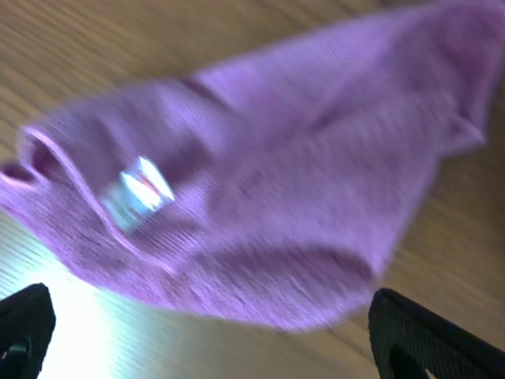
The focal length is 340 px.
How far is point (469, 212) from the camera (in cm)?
22.2
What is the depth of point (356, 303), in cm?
21.2
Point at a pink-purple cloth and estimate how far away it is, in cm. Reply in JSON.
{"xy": [296, 138], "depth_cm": 21.8}
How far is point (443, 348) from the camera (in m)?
0.066
